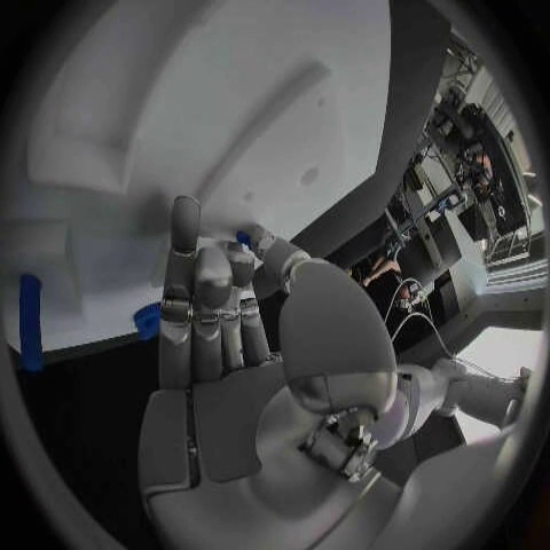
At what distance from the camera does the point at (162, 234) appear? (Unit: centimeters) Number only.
9.2
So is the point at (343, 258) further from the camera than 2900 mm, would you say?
No
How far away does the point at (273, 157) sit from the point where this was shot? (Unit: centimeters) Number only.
7.9
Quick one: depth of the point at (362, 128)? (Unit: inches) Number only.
3.5
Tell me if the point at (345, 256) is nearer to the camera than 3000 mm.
Yes
